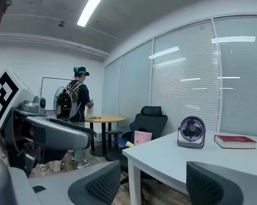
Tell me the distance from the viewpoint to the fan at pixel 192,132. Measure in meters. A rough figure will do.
That's 0.45m.

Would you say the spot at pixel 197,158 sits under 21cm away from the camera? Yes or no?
no

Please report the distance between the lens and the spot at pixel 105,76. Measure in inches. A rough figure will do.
135in.

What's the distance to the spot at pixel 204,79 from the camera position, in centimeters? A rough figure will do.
Roughly 96cm.

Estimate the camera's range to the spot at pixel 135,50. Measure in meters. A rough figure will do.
2.17m or so.

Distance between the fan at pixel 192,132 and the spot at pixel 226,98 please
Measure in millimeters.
Looks like 817mm.

